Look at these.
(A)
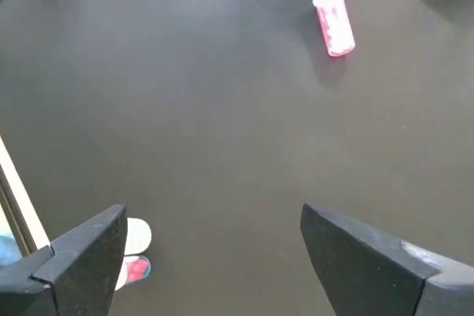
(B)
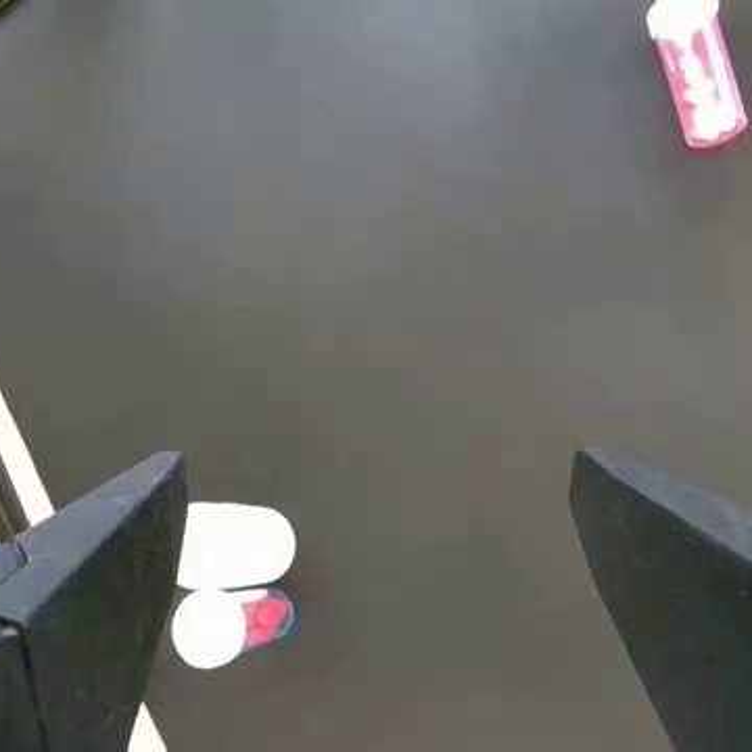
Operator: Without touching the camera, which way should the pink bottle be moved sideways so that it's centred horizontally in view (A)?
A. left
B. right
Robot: A
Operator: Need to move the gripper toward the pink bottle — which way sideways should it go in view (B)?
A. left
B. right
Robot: B
